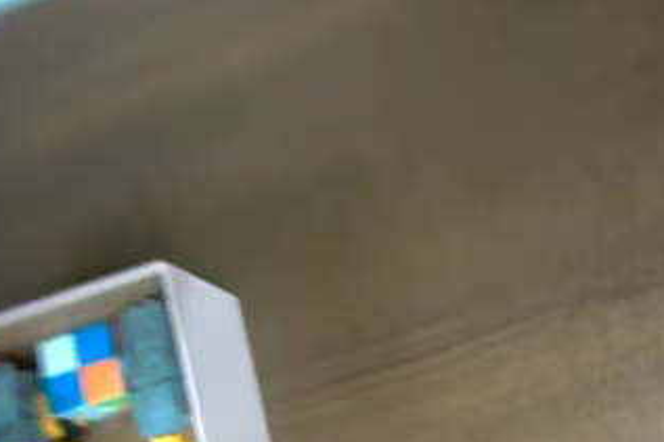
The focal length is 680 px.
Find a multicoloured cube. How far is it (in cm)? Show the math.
Location: (78, 355)
Edge pixels: (70, 332), (94, 417)
Size in the image = √((94 − 70)² + (417 − 332)²) = 88 px
Real size ≈ 5.6 cm
Depth = focal length × real size ÷ size in the image = 680 × 5.6 ÷ 88 = 43.3 cm
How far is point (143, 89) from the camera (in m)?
0.533
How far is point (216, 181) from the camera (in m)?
0.506
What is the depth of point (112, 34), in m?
0.550
